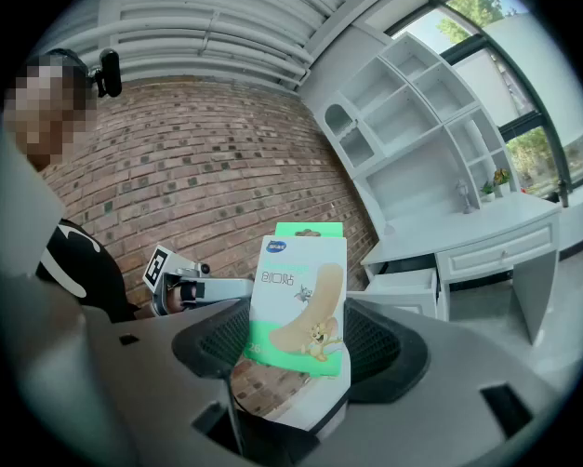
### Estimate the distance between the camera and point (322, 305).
9.0 centimeters.

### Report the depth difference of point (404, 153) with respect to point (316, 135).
-40.7 centimeters.

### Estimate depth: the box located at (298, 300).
9.4 centimeters.

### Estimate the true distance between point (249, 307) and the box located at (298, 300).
3.6 centimeters.

